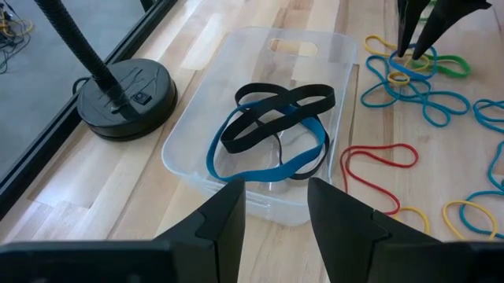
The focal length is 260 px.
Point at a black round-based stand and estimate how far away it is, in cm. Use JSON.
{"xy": [123, 111], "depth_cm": 31.3}
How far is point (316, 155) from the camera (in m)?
0.26
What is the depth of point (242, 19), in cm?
44.7
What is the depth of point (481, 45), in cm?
34.1
